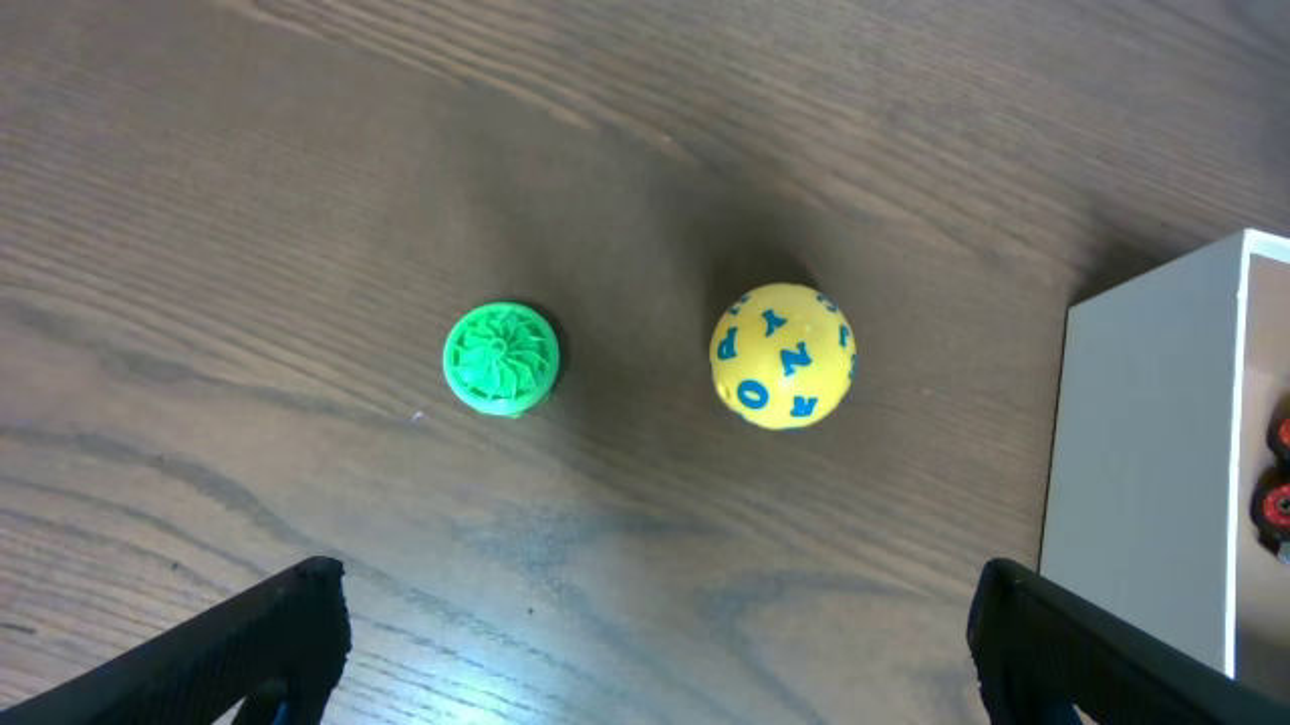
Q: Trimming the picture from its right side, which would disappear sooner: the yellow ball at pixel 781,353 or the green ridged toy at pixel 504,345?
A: the yellow ball
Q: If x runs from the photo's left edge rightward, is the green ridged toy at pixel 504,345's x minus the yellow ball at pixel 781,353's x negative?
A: yes
